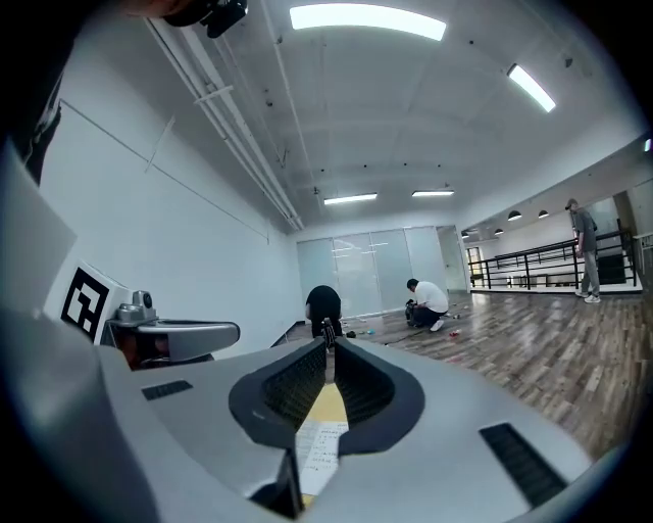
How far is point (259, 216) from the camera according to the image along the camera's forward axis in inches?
110.30

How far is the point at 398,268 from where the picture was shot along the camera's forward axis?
446.4 centimetres

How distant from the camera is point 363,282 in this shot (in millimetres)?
4458

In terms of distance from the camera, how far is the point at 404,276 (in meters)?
4.428

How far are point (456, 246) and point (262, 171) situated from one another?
6.068 m

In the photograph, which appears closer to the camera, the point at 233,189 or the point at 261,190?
the point at 233,189

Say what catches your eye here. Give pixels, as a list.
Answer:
- printed page [318,450]

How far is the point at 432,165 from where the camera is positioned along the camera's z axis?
11.558 feet

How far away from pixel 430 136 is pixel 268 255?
4463mm

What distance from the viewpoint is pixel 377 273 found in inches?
175.98

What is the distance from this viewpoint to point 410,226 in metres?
4.572

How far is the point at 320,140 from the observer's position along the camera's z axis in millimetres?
2680

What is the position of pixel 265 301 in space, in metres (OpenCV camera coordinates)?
(-1.146, 0.724, 2.673)

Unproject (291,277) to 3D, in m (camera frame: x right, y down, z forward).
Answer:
(-1.054, 0.427, 4.308)

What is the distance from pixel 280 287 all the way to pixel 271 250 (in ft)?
2.821

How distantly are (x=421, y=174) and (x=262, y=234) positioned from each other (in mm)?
4710

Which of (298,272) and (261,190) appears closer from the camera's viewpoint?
(261,190)
